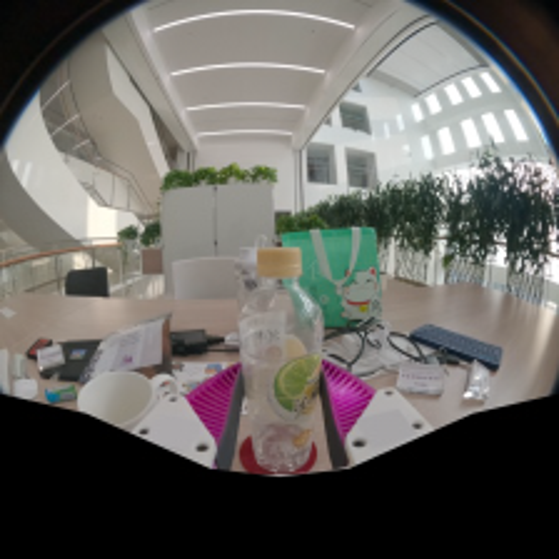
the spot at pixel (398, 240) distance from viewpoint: 2.97 meters
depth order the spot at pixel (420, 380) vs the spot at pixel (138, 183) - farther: The spot at pixel (138, 183)
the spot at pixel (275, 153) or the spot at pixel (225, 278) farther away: The spot at pixel (275, 153)
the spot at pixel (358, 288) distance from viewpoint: 0.52 meters
